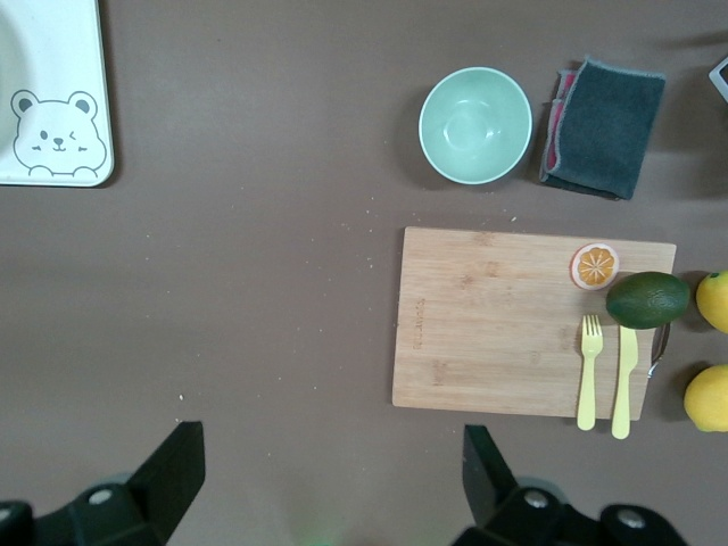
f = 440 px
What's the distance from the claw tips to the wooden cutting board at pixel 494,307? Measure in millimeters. Approximately 422mm.
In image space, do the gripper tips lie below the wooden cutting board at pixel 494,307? Yes.
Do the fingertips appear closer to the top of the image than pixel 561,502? Yes.
